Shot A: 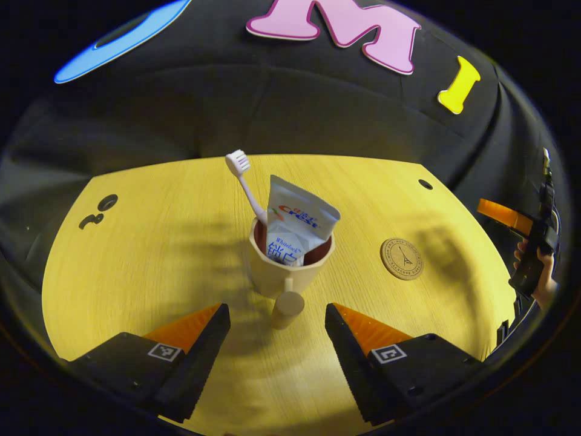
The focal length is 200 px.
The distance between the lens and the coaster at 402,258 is 29.2 cm.
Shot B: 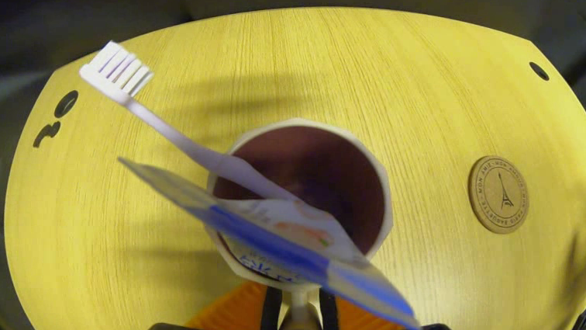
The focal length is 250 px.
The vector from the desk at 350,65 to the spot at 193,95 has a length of 18.1 cm.
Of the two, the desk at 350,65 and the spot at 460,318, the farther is the desk at 350,65.
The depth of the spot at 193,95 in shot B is 24.7 cm.
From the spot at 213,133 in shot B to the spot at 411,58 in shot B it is 26.3 cm.
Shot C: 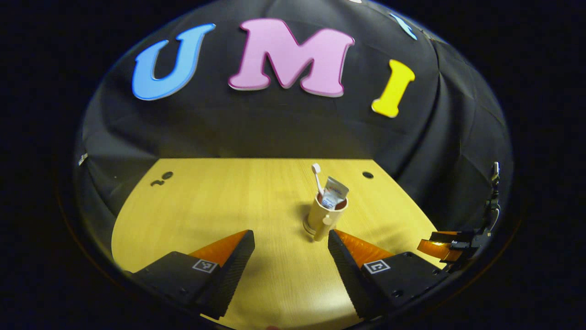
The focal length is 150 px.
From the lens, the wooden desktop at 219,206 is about 35.7 cm away.
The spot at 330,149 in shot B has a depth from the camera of 12.9 cm.
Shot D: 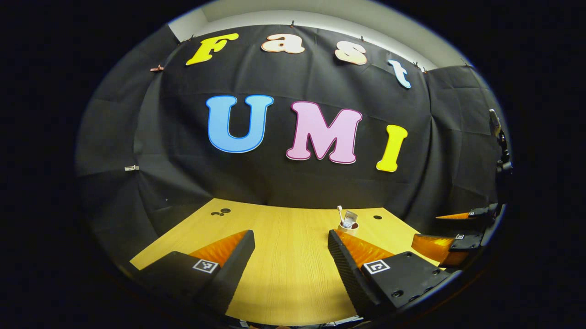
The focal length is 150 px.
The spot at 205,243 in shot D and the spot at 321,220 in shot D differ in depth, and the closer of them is the spot at 205,243 in shot D.
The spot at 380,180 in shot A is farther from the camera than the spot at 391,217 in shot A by 10.1 cm.
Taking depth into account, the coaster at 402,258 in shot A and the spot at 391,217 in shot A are 11.3 cm apart.
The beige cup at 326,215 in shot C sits 27.3 cm from the camera.
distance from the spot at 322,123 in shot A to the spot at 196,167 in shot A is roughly 29.5 cm
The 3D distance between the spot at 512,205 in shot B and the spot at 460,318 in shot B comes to 14.8 cm.
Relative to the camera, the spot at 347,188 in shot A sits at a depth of 41.5 cm.
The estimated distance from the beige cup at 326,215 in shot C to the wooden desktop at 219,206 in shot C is 28.2 cm.
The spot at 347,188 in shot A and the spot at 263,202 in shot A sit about 19.5 cm from each other.
